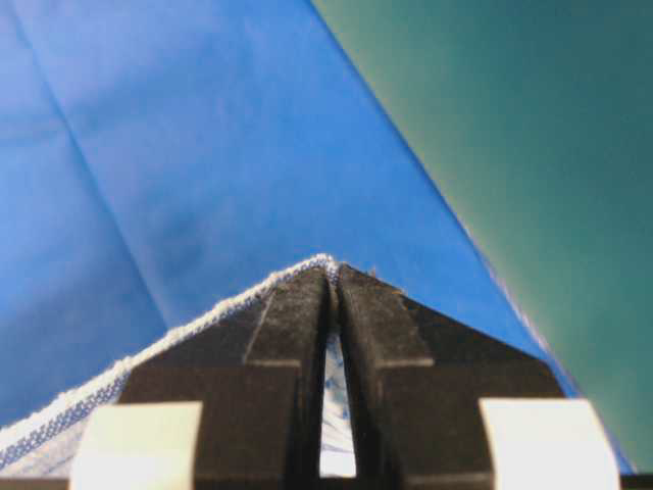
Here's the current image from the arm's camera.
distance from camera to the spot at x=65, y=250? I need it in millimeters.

341 mm.

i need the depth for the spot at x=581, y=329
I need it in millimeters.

333 mm.

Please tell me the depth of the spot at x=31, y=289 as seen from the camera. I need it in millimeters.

330 mm.

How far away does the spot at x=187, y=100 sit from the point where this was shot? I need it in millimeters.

386 mm.

